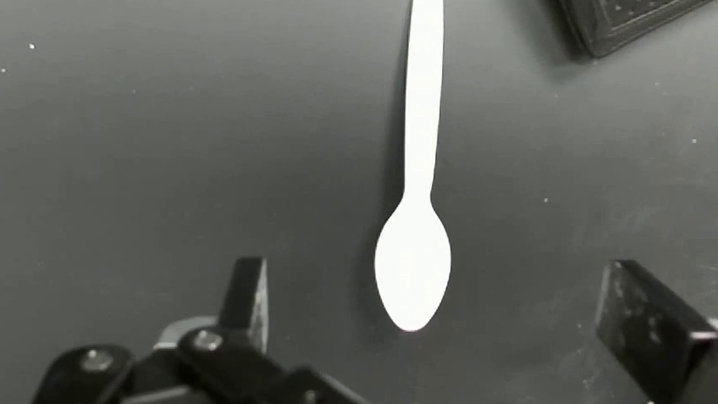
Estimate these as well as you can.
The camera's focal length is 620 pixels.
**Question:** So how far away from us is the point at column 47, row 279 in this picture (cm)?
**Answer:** 26.3 centimetres.

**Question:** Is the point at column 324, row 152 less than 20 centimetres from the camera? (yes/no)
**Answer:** No.

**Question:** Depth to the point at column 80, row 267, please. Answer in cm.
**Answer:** 26.3 centimetres.

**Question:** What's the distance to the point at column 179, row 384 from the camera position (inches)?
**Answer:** 4.3 inches.

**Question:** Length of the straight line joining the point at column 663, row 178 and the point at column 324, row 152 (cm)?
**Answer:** 14.7 centimetres.

